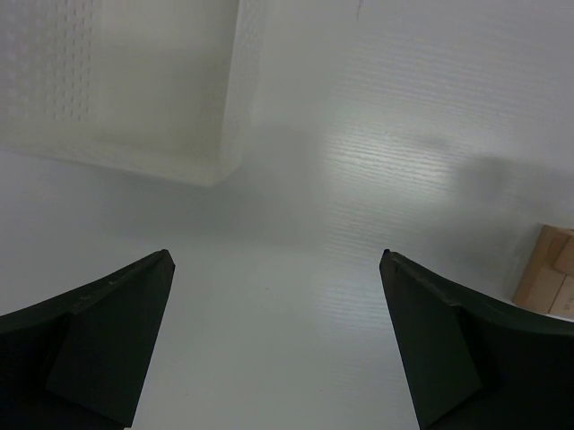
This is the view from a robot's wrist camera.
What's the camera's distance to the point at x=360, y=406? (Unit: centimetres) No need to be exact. 34 cm.
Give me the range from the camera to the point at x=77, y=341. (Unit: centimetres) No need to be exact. 9 cm.
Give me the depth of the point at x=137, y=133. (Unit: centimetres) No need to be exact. 27 cm.
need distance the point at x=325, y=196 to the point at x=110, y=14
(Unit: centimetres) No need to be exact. 21 cm.
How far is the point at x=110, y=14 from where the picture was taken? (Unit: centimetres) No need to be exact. 25 cm.
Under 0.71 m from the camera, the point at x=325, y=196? Yes.
